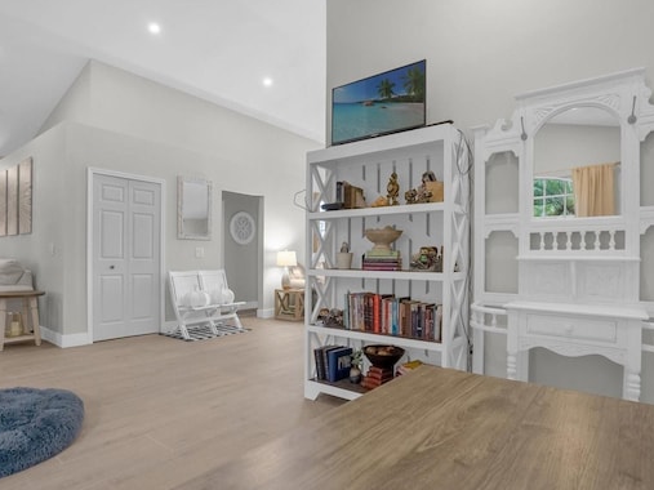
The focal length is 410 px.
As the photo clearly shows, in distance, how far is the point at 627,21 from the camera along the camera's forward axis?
213 cm

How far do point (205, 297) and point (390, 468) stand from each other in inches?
188

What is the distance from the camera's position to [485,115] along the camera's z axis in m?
2.54

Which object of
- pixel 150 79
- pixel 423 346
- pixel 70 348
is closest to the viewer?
pixel 423 346

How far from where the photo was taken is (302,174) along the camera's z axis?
24.1 feet

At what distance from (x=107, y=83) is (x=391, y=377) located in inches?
187

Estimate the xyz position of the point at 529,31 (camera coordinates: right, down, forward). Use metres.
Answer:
(1.15, -1.21, 2.39)

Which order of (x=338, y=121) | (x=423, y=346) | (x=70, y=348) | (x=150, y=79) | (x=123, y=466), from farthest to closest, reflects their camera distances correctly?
(x=150, y=79), (x=70, y=348), (x=338, y=121), (x=423, y=346), (x=123, y=466)

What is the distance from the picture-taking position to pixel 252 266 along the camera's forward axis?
24.8ft

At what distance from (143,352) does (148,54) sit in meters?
3.46

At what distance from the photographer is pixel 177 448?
6.98 feet

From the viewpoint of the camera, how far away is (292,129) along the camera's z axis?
7124mm

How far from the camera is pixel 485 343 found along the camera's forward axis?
2540mm

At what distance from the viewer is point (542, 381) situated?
236 cm

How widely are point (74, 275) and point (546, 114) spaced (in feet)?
15.0

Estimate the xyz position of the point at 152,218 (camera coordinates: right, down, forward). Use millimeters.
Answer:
(-2194, -334, 5121)

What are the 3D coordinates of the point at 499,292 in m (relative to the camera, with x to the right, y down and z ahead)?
(1.01, 0.27, 2.47)

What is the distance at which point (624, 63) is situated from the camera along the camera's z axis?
2.14m

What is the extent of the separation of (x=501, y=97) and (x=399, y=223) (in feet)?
3.21

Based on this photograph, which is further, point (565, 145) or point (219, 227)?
point (219, 227)

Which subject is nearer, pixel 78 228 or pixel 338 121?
pixel 338 121

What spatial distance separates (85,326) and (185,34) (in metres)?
3.51

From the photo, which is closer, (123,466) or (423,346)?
(123,466)
